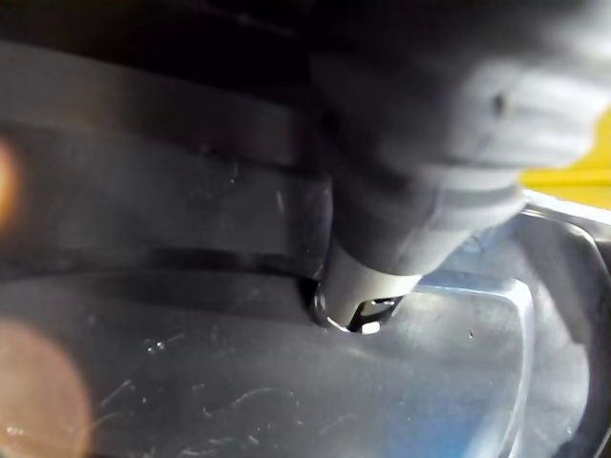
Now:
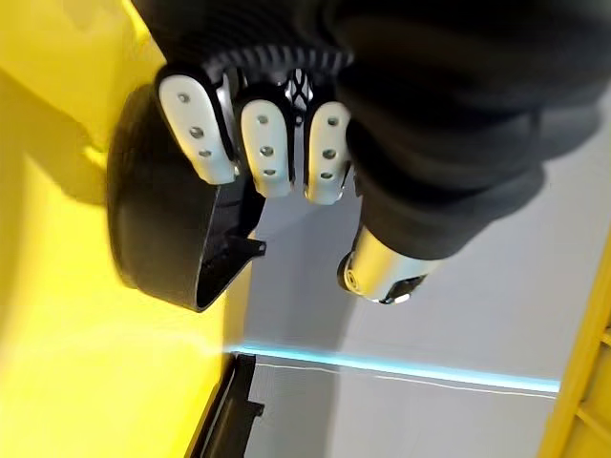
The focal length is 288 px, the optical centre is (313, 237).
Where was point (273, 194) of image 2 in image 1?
moved
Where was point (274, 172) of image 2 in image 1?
moved
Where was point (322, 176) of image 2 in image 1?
moved
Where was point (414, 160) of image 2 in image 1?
on the gripper
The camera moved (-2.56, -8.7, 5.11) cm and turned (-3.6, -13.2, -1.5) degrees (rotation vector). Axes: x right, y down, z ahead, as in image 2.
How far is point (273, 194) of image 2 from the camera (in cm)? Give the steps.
Match in image 1: it moved, so can't triangulate
Depth: about 11.7 cm
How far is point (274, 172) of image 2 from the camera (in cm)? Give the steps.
Match in image 1: it moved, so can't triangulate
Depth: about 10.7 cm
